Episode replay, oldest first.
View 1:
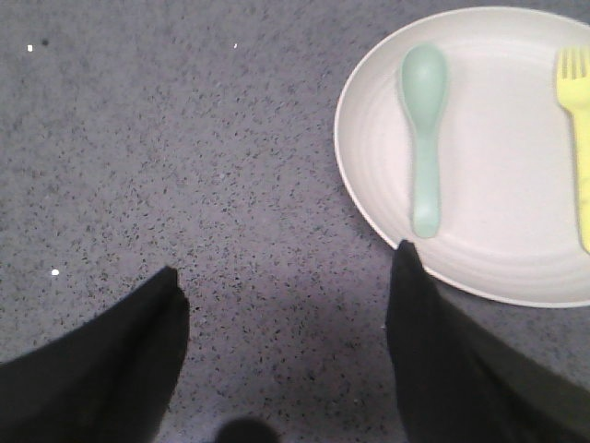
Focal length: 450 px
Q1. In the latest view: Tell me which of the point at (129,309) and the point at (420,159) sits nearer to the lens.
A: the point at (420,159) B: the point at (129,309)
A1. B: the point at (129,309)

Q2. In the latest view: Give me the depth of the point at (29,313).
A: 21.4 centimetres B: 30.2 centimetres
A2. B: 30.2 centimetres

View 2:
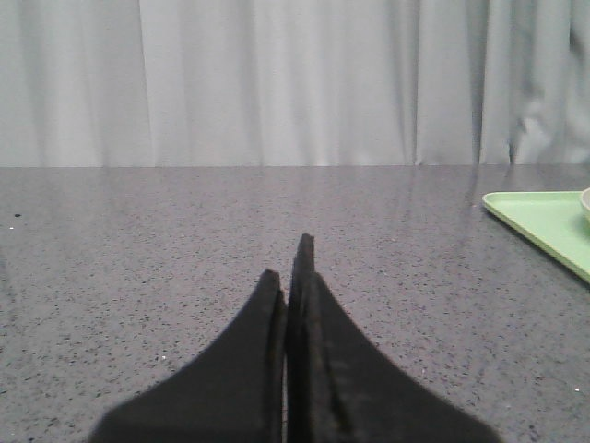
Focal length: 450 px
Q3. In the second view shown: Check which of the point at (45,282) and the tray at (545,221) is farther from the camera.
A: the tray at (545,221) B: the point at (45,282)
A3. A: the tray at (545,221)

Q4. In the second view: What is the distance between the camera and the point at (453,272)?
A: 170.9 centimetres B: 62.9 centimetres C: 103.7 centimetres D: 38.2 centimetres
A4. D: 38.2 centimetres

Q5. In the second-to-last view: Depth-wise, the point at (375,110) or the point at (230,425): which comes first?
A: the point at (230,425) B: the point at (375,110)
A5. A: the point at (230,425)

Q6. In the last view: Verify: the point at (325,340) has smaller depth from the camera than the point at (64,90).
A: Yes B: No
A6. A: Yes

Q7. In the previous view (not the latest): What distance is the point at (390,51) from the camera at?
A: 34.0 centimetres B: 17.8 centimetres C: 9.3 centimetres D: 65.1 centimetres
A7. A: 34.0 centimetres

